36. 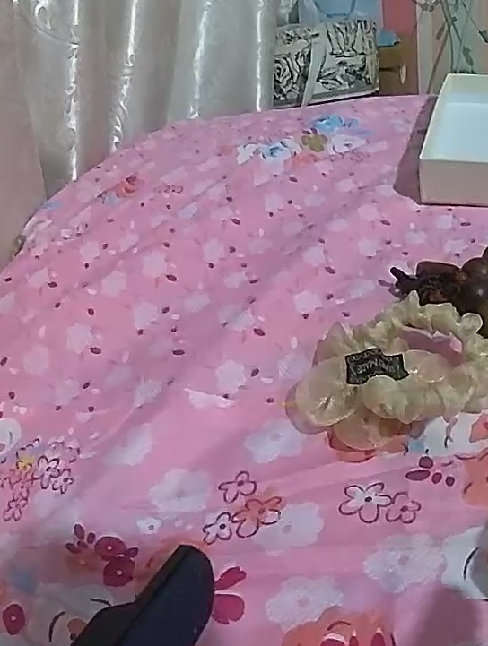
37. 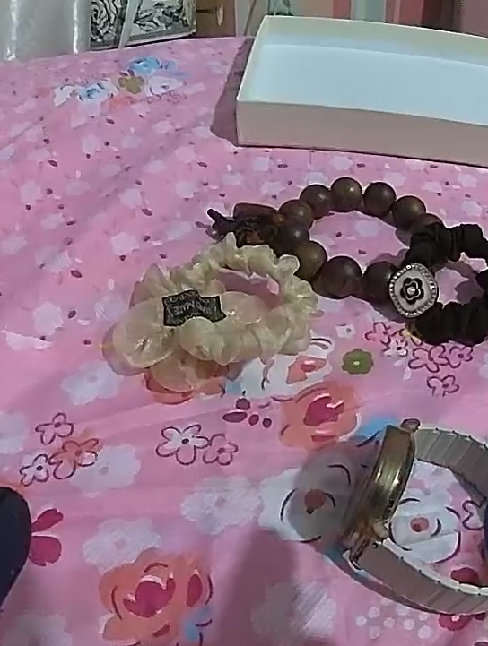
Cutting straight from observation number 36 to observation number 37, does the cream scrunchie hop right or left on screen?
Left
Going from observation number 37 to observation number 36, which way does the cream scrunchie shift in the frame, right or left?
Right
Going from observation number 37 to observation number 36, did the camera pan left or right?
Left
